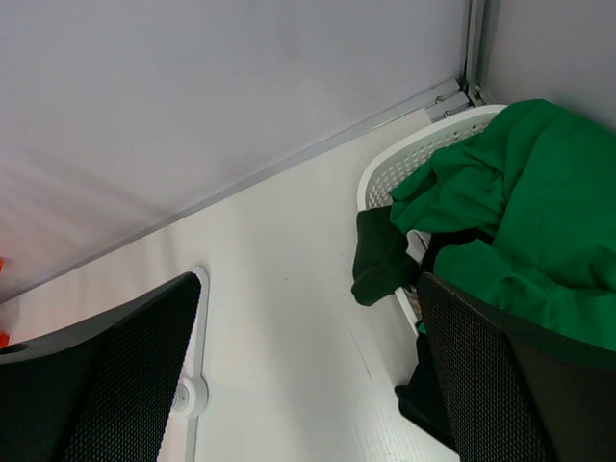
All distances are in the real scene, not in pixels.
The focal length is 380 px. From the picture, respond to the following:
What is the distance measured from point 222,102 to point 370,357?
1.234 feet

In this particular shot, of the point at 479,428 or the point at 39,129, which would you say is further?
the point at 39,129

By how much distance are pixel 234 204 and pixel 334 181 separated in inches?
6.77

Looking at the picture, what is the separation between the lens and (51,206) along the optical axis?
543 mm

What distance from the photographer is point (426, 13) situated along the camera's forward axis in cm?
45.2

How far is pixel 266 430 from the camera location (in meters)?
0.50

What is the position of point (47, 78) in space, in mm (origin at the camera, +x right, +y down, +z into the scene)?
(-267, -156, 375)

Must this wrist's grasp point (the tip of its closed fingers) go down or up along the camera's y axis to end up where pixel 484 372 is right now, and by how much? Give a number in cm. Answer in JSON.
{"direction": "down", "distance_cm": 1.8}

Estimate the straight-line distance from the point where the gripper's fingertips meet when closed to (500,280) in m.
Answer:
0.22

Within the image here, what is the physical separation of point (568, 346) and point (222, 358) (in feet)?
1.74

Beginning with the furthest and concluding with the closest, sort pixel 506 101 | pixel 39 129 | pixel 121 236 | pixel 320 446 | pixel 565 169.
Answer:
pixel 121 236
pixel 506 101
pixel 320 446
pixel 39 129
pixel 565 169

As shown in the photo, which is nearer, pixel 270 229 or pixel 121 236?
pixel 270 229

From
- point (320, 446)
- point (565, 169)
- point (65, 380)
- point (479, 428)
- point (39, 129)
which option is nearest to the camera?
point (65, 380)

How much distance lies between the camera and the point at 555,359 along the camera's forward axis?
0.220 feet

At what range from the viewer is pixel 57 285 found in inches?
27.47

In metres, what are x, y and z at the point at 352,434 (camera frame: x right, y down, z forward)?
(0.050, 0.249, 0.464)

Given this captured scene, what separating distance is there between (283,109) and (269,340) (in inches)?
12.78

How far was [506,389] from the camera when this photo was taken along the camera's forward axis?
0.08 meters

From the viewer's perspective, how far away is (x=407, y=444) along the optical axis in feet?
1.45

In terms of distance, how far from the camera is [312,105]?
532 mm

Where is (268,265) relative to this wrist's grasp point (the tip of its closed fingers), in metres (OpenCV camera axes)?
(-0.066, 0.031, 0.421)

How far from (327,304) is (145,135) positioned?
1.079 feet

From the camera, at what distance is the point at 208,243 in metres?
0.62

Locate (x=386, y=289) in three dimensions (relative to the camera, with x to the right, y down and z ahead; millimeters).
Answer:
(82, 62, 417)

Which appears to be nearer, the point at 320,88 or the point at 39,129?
the point at 39,129

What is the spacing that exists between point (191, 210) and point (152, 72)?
0.932 feet

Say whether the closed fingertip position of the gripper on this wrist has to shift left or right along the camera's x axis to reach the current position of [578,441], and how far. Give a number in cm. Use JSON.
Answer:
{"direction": "right", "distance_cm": 4.7}
